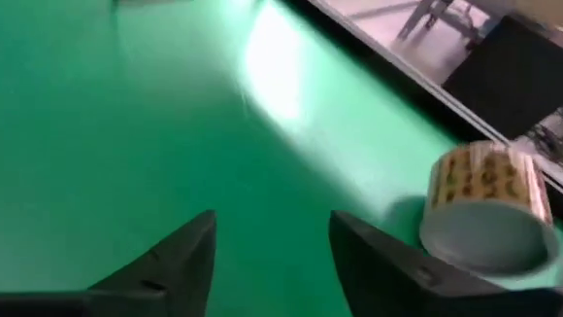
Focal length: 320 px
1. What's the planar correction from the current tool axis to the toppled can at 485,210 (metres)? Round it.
0.13 meters to the right and 0.03 meters down
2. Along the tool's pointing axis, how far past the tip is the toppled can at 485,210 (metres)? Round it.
approx. 0.07 meters
